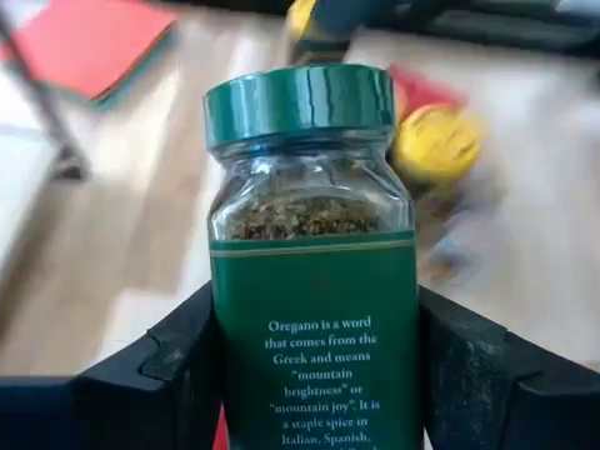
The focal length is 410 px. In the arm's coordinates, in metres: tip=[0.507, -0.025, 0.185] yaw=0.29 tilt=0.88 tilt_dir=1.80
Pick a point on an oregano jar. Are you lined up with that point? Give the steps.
Oregano jar: at (310, 238)
Going straight down, the gripper lands at: (310, 298)
Offset right in the picture ≈ -0.006 m
Offset up in the picture ≈ -0.001 m
Picture right, in the arm's axes = (cos(yaw), sin(yaw)) = (cos(0.29), sin(0.29)) = (0.958, 0.286)
Picture up, in the arm's axes = (-sin(yaw), cos(yaw)) = (-0.286, 0.958)
Move = offset right · picture right + offset up · picture up = -0.006 · (0.958, 0.286) + (-0.001) · (-0.286, 0.958) = (-0.005, -0.003) m
New position = tip + move = (0.507, -0.025) + (-0.005, -0.003) = (0.502, -0.028) m
Length of the move = √((-0.005)² + (-0.003)²) = 0.006 m
Lined up (within 0.02 m)? 0.006 < 0.02, so yes
